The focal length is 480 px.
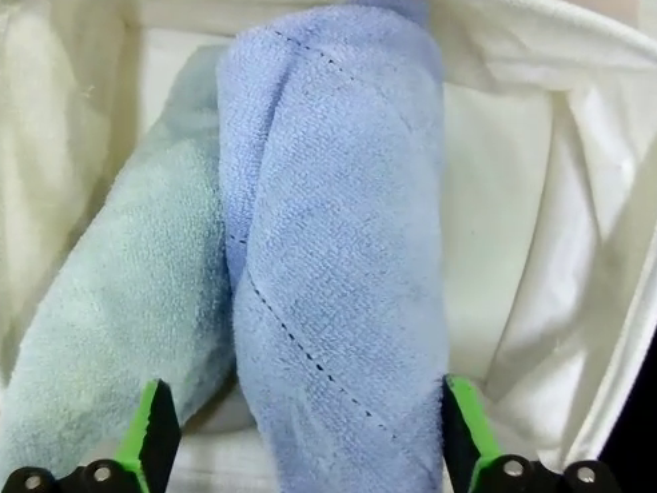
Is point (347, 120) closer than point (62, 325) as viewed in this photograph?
Yes

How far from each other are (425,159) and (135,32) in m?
0.20

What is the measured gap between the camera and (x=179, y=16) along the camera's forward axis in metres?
0.23

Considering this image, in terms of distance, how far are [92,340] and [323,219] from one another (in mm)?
93

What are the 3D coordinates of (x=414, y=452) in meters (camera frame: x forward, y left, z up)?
(0.115, -0.022, -0.052)

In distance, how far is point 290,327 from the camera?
12.1 centimetres

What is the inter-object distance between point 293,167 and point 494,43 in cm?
11.5

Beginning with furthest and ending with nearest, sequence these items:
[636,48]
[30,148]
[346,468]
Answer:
[30,148] → [636,48] → [346,468]

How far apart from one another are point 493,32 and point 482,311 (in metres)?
0.18

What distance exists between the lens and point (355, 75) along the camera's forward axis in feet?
0.43

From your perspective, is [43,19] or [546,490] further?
[43,19]

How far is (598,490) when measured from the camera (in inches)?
3.14

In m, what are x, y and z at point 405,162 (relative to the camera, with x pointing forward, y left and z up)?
(0.132, -0.021, 0.023)

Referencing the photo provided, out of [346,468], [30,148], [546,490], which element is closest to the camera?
[546,490]

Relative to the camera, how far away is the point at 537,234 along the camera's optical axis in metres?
0.28

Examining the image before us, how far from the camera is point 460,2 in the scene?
14.5 centimetres

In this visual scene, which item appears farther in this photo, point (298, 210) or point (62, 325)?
point (62, 325)

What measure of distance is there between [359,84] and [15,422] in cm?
14.9

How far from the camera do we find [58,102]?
0.18m

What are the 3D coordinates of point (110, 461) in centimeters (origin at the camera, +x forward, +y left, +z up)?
(9.3, 4.8, -4.8)

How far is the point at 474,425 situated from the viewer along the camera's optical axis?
0.11 m

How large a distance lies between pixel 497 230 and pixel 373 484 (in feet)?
0.66

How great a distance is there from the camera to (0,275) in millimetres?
160
